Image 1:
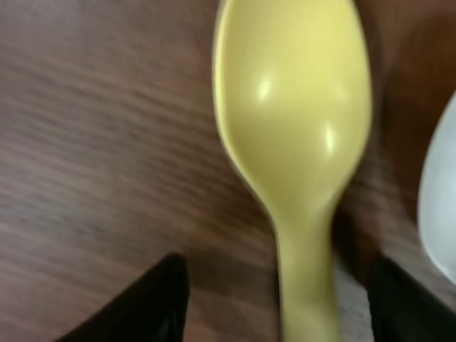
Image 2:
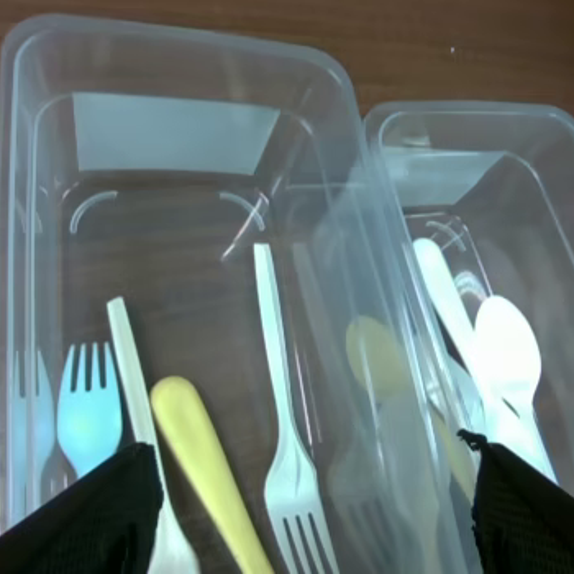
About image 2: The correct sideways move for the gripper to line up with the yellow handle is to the left.
